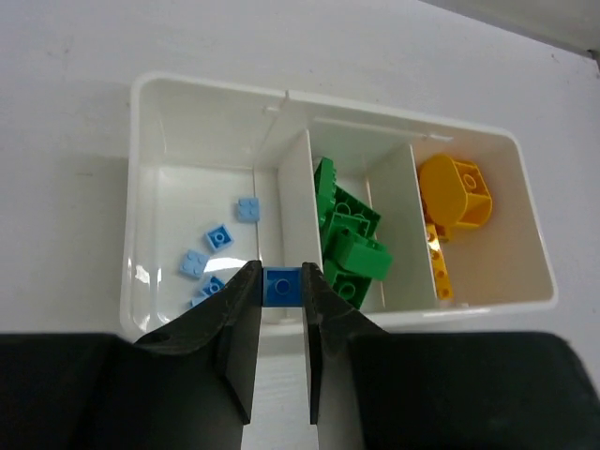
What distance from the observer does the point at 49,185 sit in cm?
24.5

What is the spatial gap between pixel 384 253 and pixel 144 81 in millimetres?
178

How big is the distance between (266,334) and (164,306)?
10.3cm

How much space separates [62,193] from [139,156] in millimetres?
105

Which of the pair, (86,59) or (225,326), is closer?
(225,326)

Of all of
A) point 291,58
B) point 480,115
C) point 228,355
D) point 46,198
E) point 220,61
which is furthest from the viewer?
point 480,115

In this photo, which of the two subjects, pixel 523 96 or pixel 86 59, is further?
pixel 523 96

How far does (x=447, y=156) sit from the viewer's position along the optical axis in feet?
1.010

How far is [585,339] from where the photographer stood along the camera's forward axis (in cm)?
40.1

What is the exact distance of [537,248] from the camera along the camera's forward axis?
0.274 m

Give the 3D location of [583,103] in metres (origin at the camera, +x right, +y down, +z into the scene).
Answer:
(0.416, -0.187, 0.536)

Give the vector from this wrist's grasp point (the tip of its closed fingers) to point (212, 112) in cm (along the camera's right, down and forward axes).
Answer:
(-5.0, -9.0, 7.8)

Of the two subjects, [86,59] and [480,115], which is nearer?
[86,59]

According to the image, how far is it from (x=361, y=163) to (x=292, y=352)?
0.163 m

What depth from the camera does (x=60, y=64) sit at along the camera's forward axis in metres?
0.270

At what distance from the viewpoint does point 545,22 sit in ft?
1.785

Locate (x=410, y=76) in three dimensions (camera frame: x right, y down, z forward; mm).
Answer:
(121, -172, 408)

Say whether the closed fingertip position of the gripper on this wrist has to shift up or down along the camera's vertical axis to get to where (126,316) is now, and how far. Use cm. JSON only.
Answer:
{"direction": "down", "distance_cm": 2.2}

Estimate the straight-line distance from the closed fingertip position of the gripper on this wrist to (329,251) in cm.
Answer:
12.6

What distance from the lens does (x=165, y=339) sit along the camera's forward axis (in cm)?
7.2

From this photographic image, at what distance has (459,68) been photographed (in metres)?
0.447

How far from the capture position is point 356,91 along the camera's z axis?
37.2cm

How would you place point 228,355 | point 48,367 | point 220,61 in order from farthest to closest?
point 220,61
point 228,355
point 48,367

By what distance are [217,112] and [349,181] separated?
144mm

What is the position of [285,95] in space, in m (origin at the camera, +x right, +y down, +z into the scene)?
(-0.010, -0.083, 0.224)

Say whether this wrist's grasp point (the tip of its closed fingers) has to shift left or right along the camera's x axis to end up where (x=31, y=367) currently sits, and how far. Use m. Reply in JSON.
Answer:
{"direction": "left", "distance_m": 0.018}

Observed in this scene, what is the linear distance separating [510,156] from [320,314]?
0.276 m
